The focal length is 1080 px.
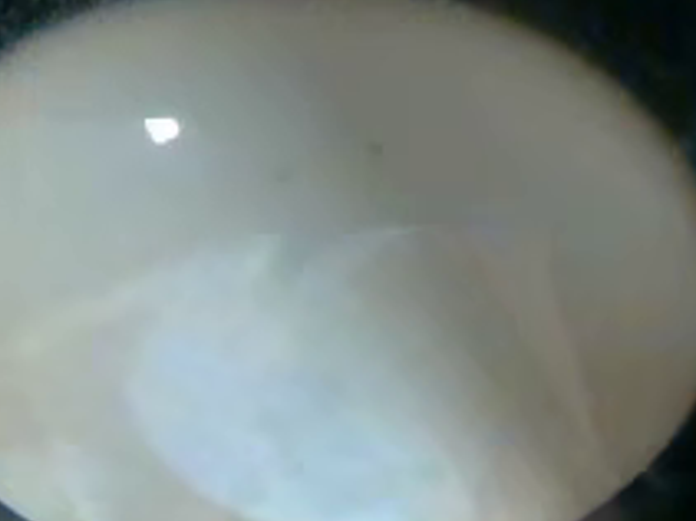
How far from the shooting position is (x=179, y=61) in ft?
0.208

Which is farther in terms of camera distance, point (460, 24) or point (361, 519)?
point (361, 519)

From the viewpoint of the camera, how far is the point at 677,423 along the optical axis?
0.271ft

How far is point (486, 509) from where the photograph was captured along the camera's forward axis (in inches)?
3.42

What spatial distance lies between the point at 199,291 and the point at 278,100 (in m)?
0.015

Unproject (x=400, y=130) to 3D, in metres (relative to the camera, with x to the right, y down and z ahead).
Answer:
(0.003, -0.008, 0.067)

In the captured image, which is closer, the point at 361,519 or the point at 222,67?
the point at 222,67

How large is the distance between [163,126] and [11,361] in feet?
0.071

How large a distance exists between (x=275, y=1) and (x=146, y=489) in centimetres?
4.0

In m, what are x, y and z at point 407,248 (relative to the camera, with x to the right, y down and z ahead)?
(0.004, -0.001, 0.072)

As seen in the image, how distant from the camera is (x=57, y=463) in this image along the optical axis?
8.1 cm

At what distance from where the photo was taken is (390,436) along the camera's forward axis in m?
0.082

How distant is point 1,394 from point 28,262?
0.012 metres

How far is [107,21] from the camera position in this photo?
6.2cm

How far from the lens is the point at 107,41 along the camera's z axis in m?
0.062

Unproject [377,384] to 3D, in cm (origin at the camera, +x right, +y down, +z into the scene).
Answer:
(0.2, 0.9, 7.9)

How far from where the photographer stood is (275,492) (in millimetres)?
84

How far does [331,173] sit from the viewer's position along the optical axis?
69mm
